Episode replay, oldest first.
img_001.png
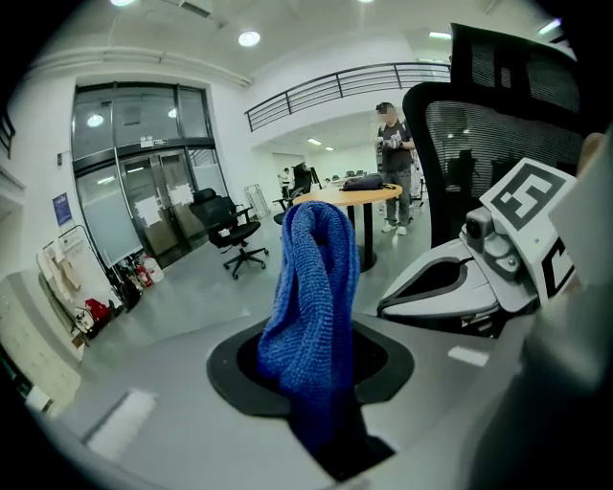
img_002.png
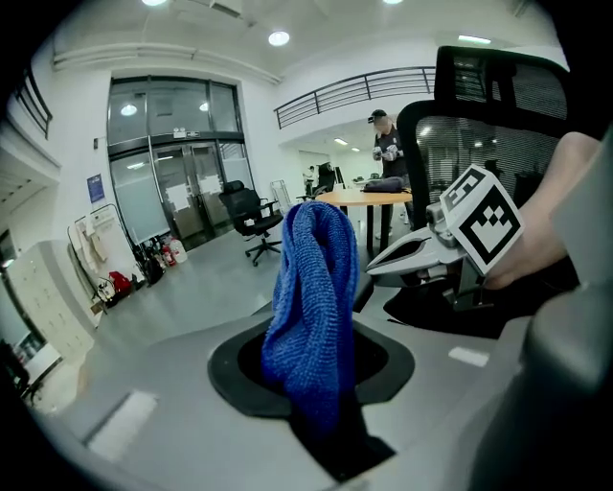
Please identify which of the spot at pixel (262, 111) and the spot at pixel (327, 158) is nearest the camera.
the spot at pixel (262, 111)
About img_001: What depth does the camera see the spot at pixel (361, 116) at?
approximately 2.81 m
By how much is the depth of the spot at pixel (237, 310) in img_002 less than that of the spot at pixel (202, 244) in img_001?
1.92 m
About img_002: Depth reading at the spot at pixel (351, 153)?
approximately 5.49 m
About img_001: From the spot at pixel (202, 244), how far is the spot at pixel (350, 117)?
approximately 4.84 m
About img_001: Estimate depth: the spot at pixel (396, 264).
approximately 1.28 m
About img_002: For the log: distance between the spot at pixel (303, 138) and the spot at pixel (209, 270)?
approximately 4.43 m
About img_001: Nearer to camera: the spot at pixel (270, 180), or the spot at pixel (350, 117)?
the spot at pixel (350, 117)
